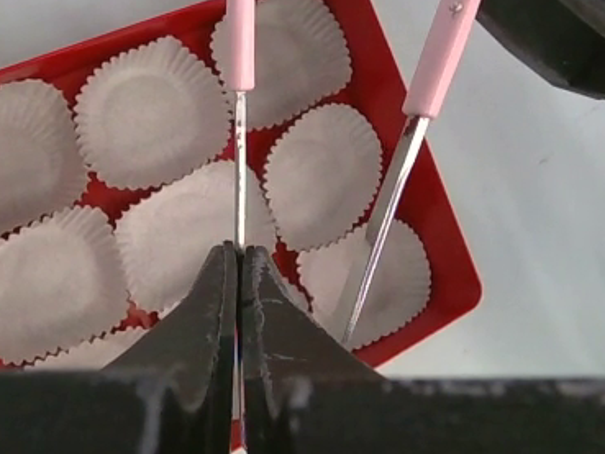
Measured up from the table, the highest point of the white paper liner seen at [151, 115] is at 2.3 cm.
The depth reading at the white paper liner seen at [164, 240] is 33.2 cm.
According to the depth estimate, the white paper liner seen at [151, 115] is 33.2 cm from the camera.
